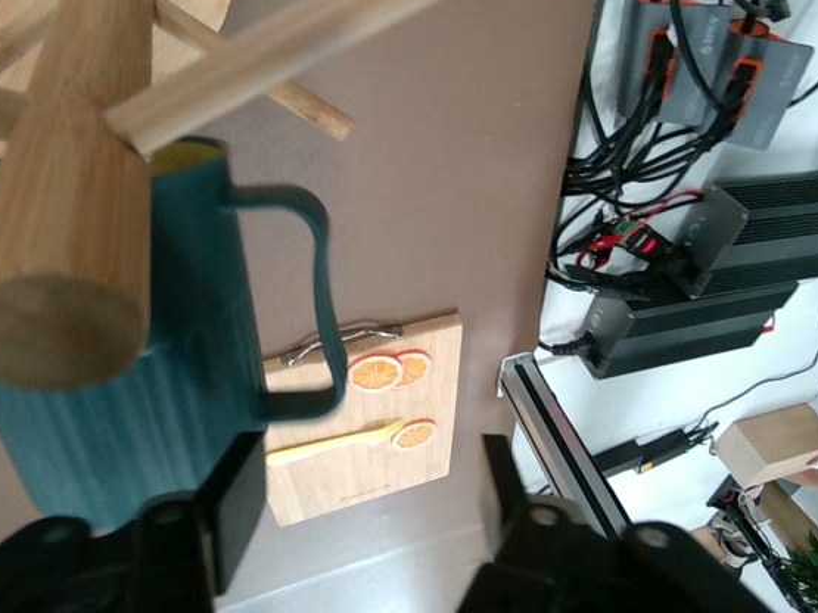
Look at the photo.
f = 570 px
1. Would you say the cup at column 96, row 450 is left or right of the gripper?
left
